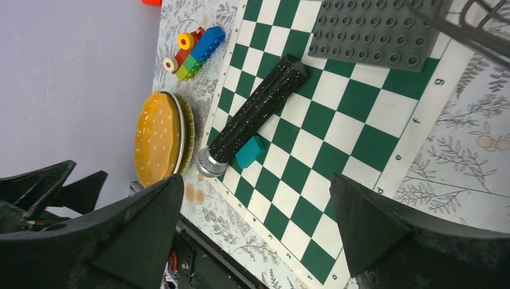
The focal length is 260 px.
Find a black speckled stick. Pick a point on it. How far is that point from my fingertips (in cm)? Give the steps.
Where the fingertips would meet: pixel (256, 179), depth ~ 14.9 cm
Black speckled stick: pixel (287, 75), depth ~ 30.0 cm
Forward = object depth - fingertip depth = 30.0 - 14.9 = 15.1 cm
Right of the fingertips ~ 3.6 cm
Down from the fingertips ~ -10.1 cm
Straight-line distance = sqrt(forward**2 + right**2 + down**2) = sqrt(15.1**2 + 3.6**2 + (-10.1)**2) = 18.5 cm
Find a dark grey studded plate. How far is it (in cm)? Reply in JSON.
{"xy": [368, 32], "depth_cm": 25.7}
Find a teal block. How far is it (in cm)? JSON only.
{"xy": [252, 150], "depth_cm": 37.1}
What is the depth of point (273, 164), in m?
0.36
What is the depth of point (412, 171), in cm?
23.4
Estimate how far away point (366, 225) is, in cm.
9.9
